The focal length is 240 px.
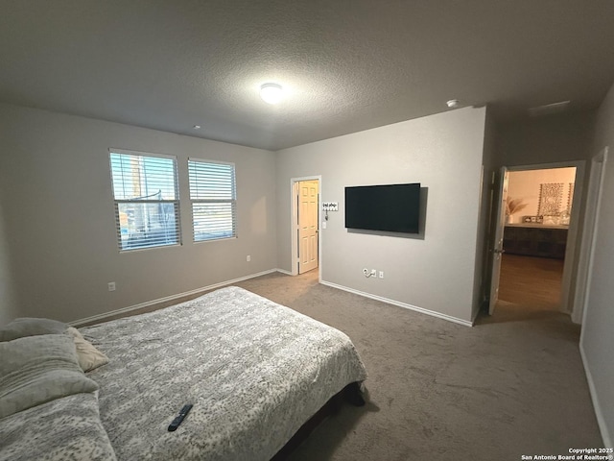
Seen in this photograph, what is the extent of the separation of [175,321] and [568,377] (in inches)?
137

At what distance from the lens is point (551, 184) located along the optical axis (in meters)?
6.38

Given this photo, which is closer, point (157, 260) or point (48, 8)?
point (48, 8)

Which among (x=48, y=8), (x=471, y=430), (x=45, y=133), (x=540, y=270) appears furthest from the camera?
(x=540, y=270)

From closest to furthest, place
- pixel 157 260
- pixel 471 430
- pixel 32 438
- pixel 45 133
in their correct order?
1. pixel 32 438
2. pixel 471 430
3. pixel 45 133
4. pixel 157 260

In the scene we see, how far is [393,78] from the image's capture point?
7.00 ft

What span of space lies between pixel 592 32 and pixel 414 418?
2806 mm

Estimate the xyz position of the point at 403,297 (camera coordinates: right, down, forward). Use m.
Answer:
(1.42, 0.98, 3.56)

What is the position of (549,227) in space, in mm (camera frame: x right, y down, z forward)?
(6093, -84, 6098)

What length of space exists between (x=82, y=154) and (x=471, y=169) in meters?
4.80

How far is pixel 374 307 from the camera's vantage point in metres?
3.58

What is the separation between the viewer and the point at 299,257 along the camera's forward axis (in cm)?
526

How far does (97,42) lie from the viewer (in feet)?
5.35

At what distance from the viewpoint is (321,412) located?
172 cm

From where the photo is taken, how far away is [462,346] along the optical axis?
103 inches

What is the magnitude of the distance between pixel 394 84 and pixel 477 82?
2.36 ft

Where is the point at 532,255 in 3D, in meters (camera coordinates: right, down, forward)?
(5.97, 0.67, 6.41)

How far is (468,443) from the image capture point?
62.1 inches

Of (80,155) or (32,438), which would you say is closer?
(32,438)

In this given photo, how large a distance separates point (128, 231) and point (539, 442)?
187 inches

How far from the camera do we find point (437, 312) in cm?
326

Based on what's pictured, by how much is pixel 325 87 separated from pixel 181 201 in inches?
114

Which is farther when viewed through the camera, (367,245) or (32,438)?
(367,245)
